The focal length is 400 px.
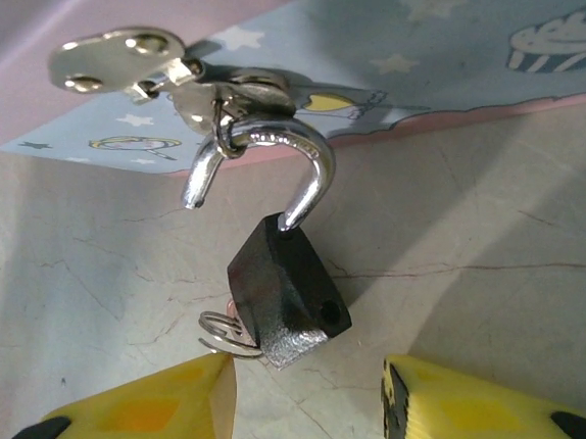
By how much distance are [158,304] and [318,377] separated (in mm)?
69

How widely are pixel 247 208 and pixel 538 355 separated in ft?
0.26

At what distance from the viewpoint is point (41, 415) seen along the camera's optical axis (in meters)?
0.20

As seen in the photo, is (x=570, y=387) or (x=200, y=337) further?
(x=200, y=337)

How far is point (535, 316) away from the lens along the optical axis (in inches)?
2.82

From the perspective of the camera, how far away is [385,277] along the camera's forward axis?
0.09 meters

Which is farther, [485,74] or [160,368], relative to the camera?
[160,368]

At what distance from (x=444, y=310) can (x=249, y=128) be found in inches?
2.10

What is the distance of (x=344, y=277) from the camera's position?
0.316 feet

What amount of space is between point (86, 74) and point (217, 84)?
2.0 centimetres

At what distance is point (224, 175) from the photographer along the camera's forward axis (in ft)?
0.41

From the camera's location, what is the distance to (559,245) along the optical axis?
7.0 centimetres

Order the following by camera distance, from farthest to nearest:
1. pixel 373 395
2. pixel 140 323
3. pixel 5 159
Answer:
1. pixel 5 159
2. pixel 140 323
3. pixel 373 395

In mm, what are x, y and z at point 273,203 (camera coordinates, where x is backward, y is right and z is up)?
(-111, -5, 4)

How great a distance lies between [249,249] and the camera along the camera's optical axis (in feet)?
0.32

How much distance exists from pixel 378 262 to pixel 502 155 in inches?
1.34

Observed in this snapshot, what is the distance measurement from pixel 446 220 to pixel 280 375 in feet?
0.20

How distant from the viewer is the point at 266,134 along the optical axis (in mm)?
71

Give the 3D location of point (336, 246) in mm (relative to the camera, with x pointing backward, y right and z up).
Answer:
(-98, 11, -7)

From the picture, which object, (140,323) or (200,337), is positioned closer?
(200,337)

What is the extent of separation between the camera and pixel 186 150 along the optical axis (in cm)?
10.9

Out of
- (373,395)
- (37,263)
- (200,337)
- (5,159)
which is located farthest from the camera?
(5,159)

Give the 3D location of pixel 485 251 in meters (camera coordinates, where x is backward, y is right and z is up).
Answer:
(-0.077, 0.038, -0.006)
